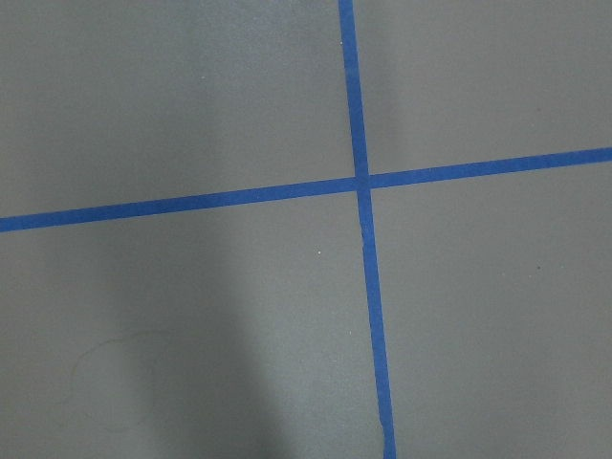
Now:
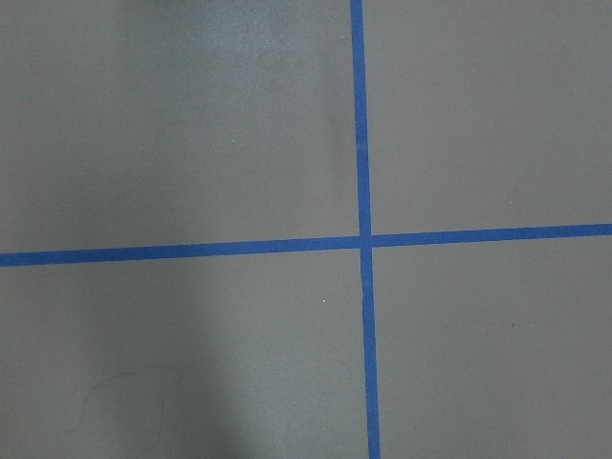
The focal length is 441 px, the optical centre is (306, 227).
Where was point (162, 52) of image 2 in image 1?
out of view
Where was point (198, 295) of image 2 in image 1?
[180, 254]
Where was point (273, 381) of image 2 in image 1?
[270, 341]
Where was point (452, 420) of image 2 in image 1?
[472, 375]
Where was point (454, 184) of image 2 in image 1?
[464, 108]
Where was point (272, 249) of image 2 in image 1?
[257, 197]
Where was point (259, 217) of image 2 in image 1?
[240, 163]
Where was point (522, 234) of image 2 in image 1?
[547, 162]
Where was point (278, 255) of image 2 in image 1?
[265, 204]
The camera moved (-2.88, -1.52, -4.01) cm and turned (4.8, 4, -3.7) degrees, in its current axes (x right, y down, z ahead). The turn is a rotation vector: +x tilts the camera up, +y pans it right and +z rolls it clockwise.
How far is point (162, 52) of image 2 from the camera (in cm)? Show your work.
In image 1: out of view, so can't triangulate
Depth: about 33.9 cm
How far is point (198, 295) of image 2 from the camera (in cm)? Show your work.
In image 1: (180, 254)
Lens distortion: small
Corrected for the turn = (180, 254) rotated by (-4.8, -4, 3.7) degrees = (142, 283)
Shift in x = 142 - 198 = -56 px
Pixels from centre = 142 - 306 = -164 px
Depth = (focal length * move right - pixels from centre * move ahead) / shift = (441 * (-2.88) - (-164) * (-4.01)) / (-56) = (-1270.08 - 657.64) / (-56) = -1927.72 / (-56) = 34.4 cm
